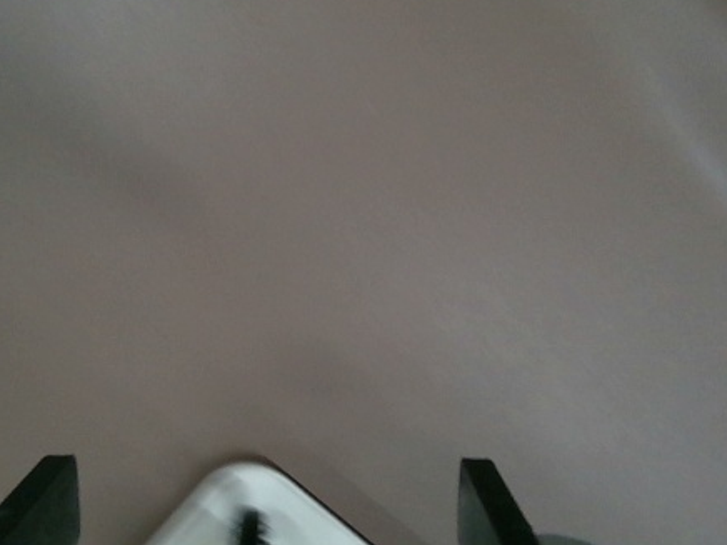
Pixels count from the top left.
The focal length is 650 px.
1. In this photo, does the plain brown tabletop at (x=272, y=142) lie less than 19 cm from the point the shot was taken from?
no
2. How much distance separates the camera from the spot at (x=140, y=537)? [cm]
40.4
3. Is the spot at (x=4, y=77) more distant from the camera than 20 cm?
yes
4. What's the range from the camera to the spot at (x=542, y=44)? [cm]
40.4
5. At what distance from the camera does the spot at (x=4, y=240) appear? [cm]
37.1
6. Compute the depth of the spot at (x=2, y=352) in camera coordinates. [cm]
37.8
